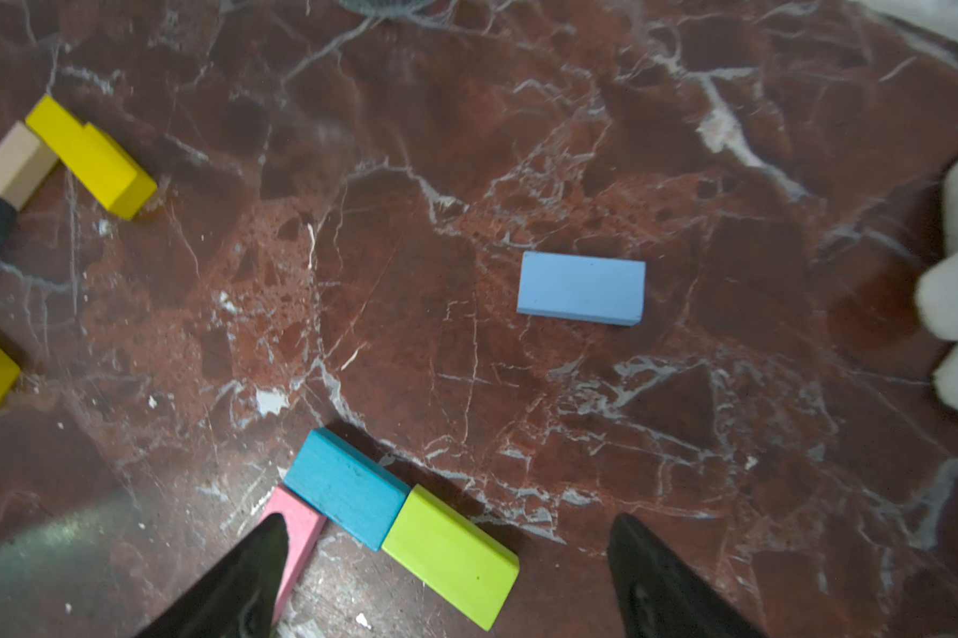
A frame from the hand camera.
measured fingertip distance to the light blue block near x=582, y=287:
0.131 metres
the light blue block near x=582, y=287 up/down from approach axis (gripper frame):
up by 0.020 metres
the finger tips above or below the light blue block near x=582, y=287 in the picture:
below
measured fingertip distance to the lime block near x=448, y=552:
0.092 metres
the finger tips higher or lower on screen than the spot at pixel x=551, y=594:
higher
